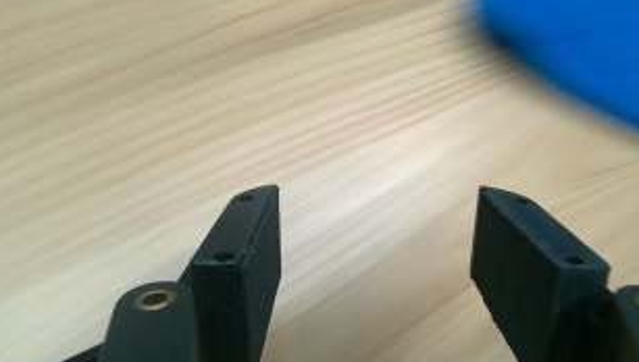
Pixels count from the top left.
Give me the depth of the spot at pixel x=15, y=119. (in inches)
6.0 inches.
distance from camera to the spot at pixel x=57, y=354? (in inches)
4.5 inches.
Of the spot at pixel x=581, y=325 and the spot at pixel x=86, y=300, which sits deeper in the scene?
The spot at pixel x=86, y=300.
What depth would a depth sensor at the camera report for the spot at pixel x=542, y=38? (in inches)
7.8 inches.
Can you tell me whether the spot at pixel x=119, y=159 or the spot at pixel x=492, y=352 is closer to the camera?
The spot at pixel x=492, y=352.
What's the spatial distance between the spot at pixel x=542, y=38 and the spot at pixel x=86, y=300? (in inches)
7.9 inches.
